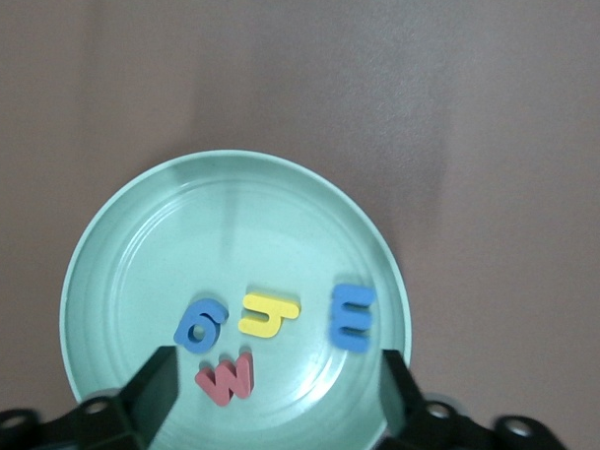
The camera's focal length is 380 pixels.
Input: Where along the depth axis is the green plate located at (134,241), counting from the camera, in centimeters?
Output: 23.5 cm
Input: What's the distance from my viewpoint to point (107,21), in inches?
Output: 9.6 in
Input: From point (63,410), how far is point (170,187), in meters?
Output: 0.169 m
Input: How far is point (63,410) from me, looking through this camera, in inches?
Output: 9.9 in
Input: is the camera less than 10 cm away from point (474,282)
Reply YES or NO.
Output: NO
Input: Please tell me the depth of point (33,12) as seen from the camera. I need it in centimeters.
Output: 25.0 cm
